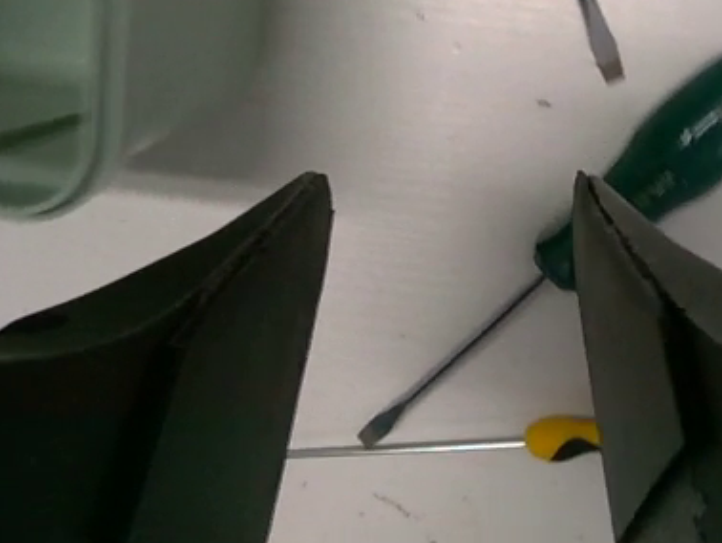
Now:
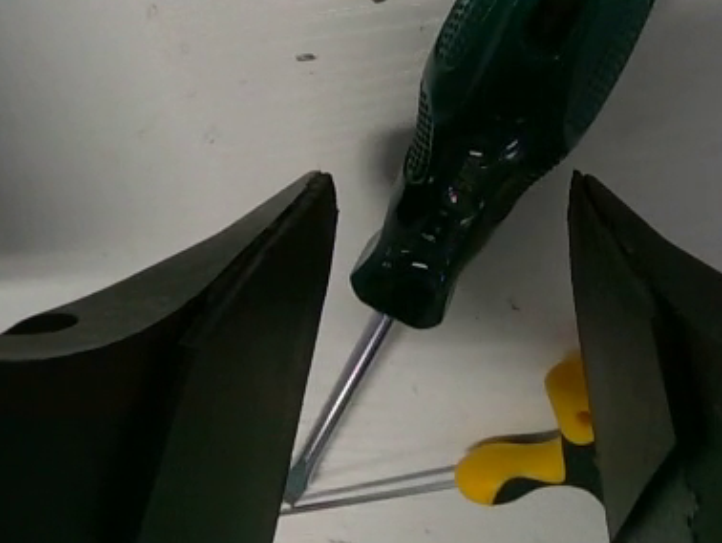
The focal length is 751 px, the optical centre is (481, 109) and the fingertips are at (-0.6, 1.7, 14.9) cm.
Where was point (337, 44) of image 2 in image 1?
[567, 102]
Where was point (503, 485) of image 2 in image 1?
[564, 443]
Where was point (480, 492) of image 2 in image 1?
[544, 447]
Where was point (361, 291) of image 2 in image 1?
[539, 258]
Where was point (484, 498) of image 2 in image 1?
[546, 453]
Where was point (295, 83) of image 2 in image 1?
[528, 117]
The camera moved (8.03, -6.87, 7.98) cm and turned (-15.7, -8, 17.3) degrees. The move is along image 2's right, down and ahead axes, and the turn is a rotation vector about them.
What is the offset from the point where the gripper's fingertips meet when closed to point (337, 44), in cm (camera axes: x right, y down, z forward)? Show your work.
Same point in image 1: (567, 102)
Lens distortion: small
With the camera's turn undone = (567, 102) rotated by (15.7, 8, -17.3) degrees = (642, -154)
Shift in x = 642 - 337 = 305 px
Pixels from centre = 642 - 481 = 161 px
Depth = (focal length * move right - pixels from centre * move ahead) / shift = (751 * 8.03 - 161 * 7.98) / 305 = (6030.53 - 1284.78) / 305 = 4745.75 / 305 = 15.6 cm
Right of the camera = (x - centre x) * depth / focal length = (337 - 481) * 15.6 / 751 = -3.0 cm
Down from the camera = (y - centre y) * depth / focal length = (44 - 109) * 15.6 / 751 = -1.4 cm
Offset = (right, down, depth) - fingertips = (-3.0, -1.4, 15.6) - (-0.6, 1.7, 14.9) = (-2.4, -3.1, 0.7) cm
If I closed now, would that point be between the fingertips? no
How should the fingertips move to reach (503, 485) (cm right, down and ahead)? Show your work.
Same point in image 1: (564, 443)
Lens distortion: small
With the camera's turn undone = (564, 443) rotated by (15.7, 8, -17.3) degrees = (724, 175)
Shift in y = 175 - 485 = -310 px
Pixels from centre = 175 - 109 = 66 px
Depth = (focal length * move down - pixels from centre * move ahead) / shift = (751 * (-6.87) - 66 * 7.98) / (-310) = (-5159.37 - 526.68) / (-310) = -5686.05 / (-310) = 18.3 cm
Right of the camera = (x - centre x) * depth / focal length = (503 - 481) * 18.3 / 751 = 0.5 cm
Down from the camera = (y - centre y) * depth / focal length = (485 - 109) * 18.3 / 751 = 9.2 cm
Offset = (right, down, depth) - fingertips = (0.5, 9.2, 18.3) - (-0.6, 1.7, 14.9) = (1.1, 7.5, 3.4) cm
If I closed now, would that point be between the fingertips? no
